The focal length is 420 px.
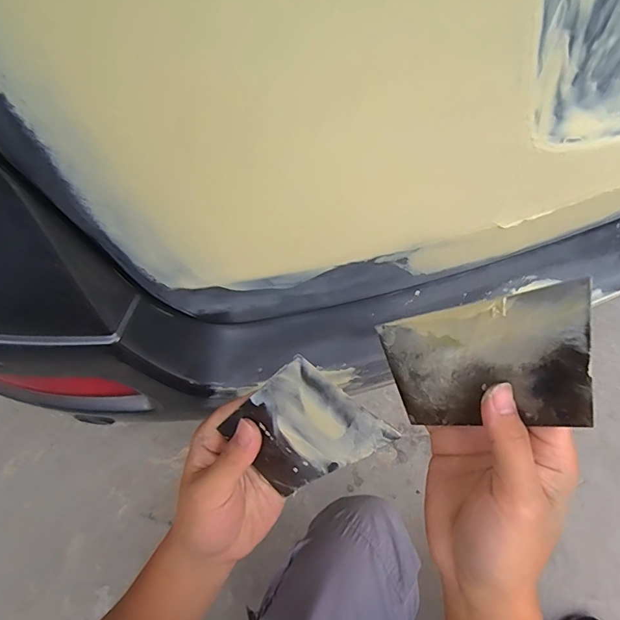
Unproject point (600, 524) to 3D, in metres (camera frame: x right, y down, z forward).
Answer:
(0.581, 0.429, 0.808)

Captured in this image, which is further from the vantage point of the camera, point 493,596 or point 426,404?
point 426,404

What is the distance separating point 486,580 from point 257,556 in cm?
69.5

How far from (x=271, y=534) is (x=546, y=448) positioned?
0.733 metres

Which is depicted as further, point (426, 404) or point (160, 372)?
point (160, 372)

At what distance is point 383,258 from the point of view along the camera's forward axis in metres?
0.343

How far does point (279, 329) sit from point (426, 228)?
168 mm

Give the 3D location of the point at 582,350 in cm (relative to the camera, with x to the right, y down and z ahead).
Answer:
(13.0, 1.9, 19.5)

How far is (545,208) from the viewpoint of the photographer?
35.4 centimetres

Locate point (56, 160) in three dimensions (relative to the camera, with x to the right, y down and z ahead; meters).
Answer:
(-0.133, -0.079, 0.231)

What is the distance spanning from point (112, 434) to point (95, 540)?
206 millimetres

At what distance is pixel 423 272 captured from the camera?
1.297 feet

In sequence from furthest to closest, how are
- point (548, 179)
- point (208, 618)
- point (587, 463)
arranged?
point (587, 463)
point (208, 618)
point (548, 179)

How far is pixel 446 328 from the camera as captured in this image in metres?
0.249

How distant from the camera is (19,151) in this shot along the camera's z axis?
22.5cm

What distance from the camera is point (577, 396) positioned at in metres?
0.205

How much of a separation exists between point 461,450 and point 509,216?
0.645 feet

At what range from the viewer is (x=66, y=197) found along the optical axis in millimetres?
248

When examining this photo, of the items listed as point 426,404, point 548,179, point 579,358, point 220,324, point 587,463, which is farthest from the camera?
point 587,463

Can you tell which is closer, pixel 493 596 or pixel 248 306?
pixel 493 596

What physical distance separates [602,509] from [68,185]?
1.044 metres

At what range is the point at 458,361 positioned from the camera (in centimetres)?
25.0

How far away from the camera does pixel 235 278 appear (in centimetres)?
32.1
